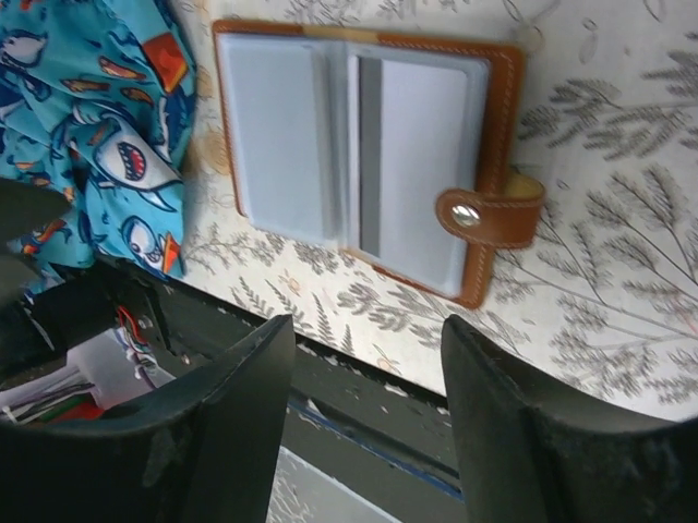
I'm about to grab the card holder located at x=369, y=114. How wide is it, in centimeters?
9.7
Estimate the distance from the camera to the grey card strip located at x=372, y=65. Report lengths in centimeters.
17.9
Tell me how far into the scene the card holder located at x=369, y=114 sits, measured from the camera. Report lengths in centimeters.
18.9
